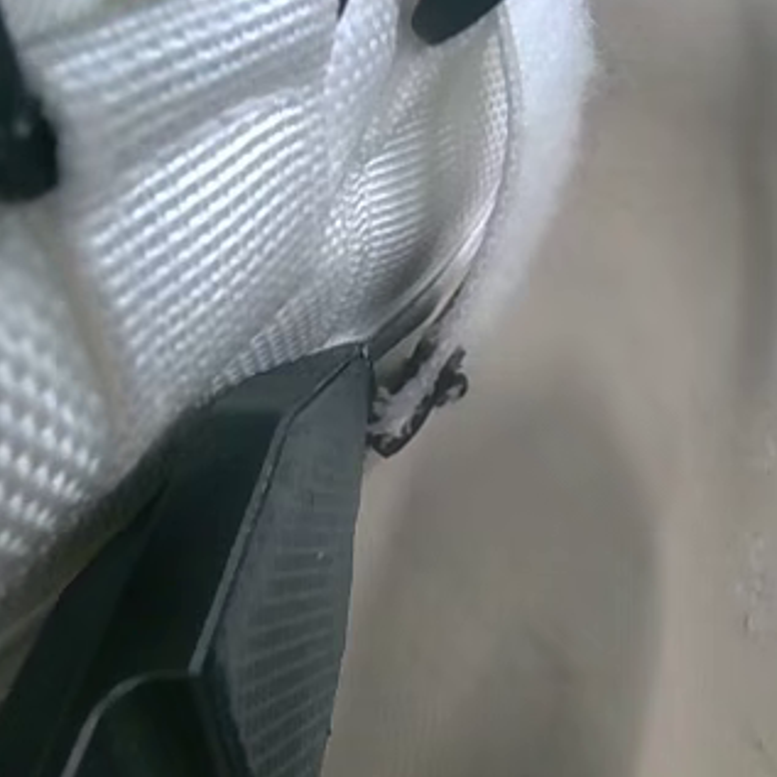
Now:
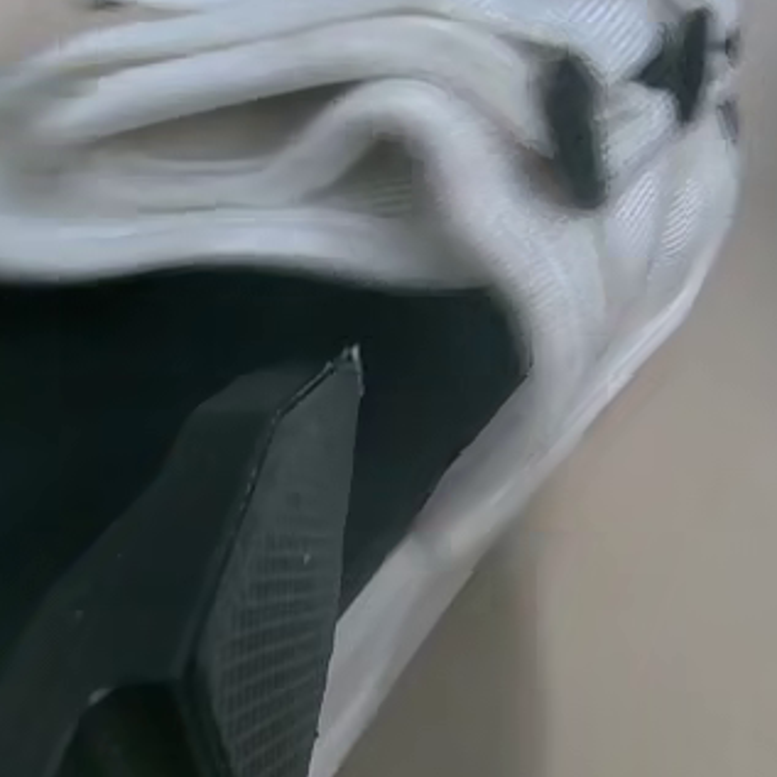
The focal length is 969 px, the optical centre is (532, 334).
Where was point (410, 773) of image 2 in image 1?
out of view
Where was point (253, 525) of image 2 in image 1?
on the gripper
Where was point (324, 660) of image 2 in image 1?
on the gripper
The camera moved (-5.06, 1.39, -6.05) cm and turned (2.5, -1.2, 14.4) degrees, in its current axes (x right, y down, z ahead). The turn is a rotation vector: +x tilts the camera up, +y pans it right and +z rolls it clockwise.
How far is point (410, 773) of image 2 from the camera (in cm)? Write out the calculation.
In image 1: out of view, so can't triangulate
Depth by eye ~ 11.0 cm
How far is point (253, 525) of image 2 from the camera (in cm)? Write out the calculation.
In image 1: it moves with the camera, so can't triangulate
Depth by eye ~ 6.9 cm
